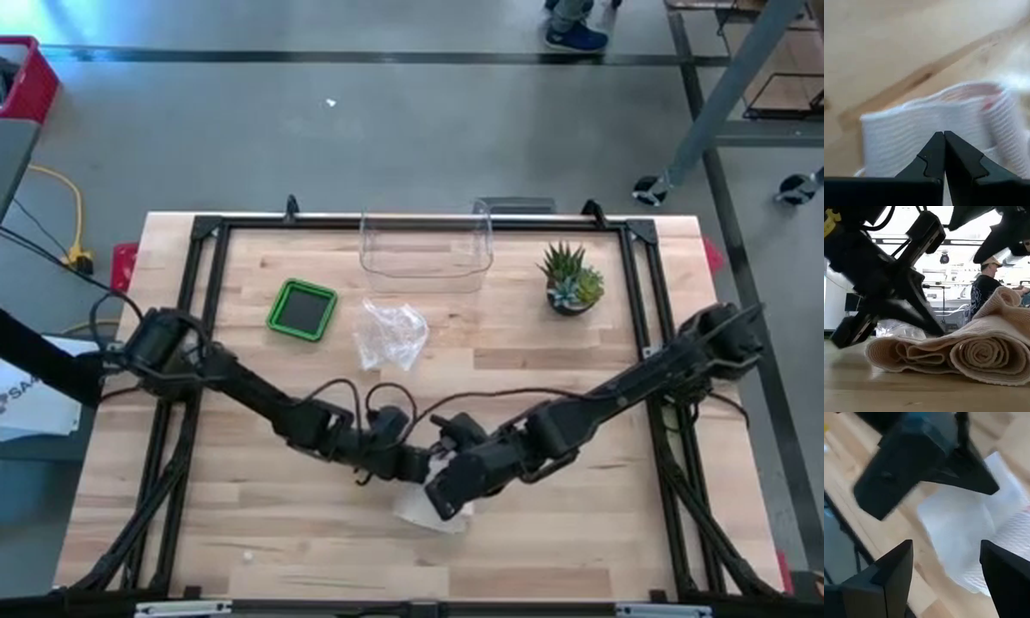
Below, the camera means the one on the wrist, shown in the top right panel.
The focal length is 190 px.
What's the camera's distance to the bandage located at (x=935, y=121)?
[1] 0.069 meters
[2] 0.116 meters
[2] 0.116 meters
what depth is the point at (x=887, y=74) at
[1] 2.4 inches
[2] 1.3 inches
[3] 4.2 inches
[3] 4.2 inches
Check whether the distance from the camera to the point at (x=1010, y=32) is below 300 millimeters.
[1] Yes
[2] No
[1] Yes
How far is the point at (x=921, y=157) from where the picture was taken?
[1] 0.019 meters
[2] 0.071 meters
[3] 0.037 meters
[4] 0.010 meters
[2] 0.071 meters
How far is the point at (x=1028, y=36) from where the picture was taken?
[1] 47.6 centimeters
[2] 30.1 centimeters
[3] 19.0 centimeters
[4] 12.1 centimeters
[2] 30.1 centimeters
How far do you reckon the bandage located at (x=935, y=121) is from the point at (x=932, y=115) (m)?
0.004 meters
